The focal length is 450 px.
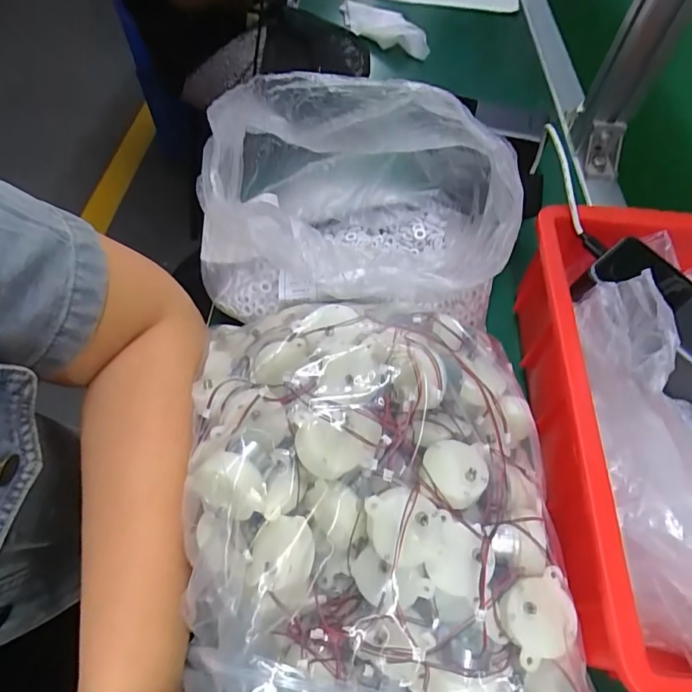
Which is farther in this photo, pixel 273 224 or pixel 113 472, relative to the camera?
pixel 273 224

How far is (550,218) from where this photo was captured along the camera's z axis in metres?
0.324

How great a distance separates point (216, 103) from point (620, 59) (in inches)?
16.60

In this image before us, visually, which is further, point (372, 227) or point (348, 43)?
point (348, 43)

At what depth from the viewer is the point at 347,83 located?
8.86 inches

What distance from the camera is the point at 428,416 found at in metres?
0.230

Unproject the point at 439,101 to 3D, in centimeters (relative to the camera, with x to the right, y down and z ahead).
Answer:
(4.6, -12.0, 22.2)

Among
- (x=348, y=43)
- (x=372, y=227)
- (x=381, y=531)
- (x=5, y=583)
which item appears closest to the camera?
(x=381, y=531)

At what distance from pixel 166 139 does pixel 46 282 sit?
1480 millimetres

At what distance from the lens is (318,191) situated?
0.351m

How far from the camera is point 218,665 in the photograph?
18.7 centimetres

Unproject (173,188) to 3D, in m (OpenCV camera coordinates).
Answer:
(-0.625, -0.570, 1.640)

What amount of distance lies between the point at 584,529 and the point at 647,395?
0.257 feet

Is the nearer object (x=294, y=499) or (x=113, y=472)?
(x=294, y=499)

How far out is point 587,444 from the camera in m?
0.260

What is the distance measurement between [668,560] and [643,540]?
1.3 cm

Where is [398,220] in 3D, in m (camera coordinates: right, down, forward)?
(0.043, -0.101, 0.365)

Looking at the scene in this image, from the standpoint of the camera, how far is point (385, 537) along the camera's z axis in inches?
7.65

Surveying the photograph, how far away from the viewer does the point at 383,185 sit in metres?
0.363

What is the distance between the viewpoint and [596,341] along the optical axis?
0.835 ft

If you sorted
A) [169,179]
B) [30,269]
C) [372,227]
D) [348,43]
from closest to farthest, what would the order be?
[30,269] → [372,227] → [348,43] → [169,179]

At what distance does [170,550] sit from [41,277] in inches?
5.94

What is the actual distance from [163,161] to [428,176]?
1.498 metres
